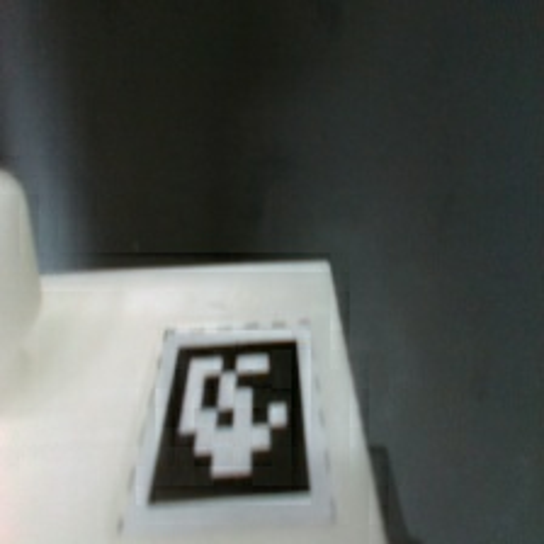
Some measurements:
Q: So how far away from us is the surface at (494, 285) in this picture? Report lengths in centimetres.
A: 14.3 cm or so.
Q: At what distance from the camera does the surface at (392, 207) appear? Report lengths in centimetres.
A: The surface at (392, 207) sits about 13.4 cm away.
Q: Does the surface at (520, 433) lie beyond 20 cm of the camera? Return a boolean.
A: false
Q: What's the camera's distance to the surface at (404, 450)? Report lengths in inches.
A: That's 6.2 in.
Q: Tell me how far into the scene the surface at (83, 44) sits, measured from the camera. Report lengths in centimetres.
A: Looks like 11.6 cm.
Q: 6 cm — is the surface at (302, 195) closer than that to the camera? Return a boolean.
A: false
